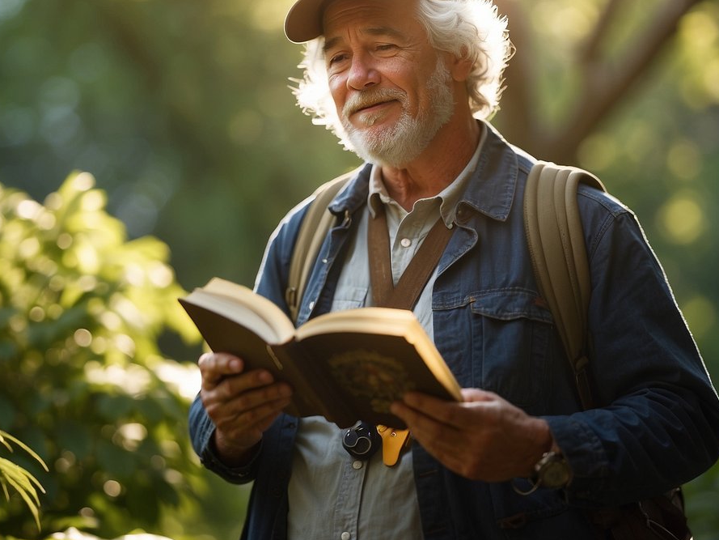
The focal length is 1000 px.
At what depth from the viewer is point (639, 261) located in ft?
7.99

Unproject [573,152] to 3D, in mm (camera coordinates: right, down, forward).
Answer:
(1647, -903, 7789)

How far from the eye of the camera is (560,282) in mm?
2450

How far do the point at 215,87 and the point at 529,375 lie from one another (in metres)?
12.0

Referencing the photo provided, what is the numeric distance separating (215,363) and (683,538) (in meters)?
1.21

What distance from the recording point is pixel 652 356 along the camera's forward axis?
2.36 metres

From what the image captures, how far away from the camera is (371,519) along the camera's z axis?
2437 millimetres

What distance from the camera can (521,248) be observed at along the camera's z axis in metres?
2.53

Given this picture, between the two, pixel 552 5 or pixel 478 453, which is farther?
pixel 552 5

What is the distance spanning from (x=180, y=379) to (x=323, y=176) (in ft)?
32.5

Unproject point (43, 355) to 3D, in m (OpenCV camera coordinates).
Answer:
(-1.18, 0.32, 3.70)

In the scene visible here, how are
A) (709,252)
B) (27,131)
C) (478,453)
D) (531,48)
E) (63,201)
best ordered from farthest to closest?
(709,252) > (27,131) > (531,48) > (63,201) > (478,453)

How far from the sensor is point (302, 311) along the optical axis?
276 cm

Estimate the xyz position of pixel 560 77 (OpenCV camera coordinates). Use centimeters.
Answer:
(301, -288, 1513)

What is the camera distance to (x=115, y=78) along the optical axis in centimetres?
1396

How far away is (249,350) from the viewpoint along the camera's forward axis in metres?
2.23

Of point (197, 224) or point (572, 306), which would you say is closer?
point (572, 306)

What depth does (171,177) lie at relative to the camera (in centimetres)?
1554

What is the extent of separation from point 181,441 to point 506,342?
1.75 meters

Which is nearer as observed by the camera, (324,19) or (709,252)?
(324,19)

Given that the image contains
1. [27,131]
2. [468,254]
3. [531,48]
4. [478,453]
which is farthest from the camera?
[27,131]

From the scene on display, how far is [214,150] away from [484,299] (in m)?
12.1

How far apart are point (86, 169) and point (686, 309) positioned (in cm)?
1340
